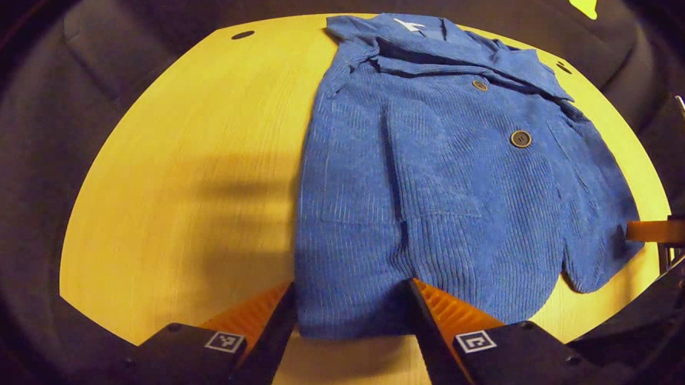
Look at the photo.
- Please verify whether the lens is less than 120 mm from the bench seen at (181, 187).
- No
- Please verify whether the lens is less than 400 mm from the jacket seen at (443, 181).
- Yes
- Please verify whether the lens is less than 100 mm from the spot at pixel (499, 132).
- No
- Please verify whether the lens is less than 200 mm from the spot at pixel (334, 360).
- Yes
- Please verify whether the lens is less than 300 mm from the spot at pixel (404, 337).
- Yes
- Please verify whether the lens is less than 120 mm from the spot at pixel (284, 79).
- No
